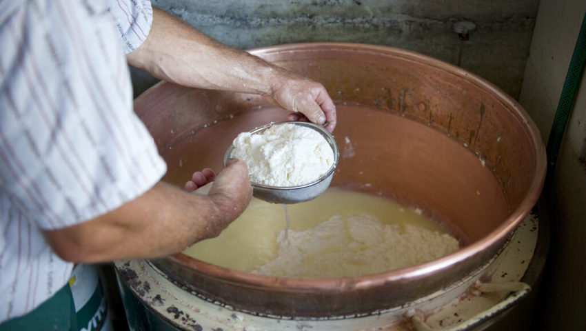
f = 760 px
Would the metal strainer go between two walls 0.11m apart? no
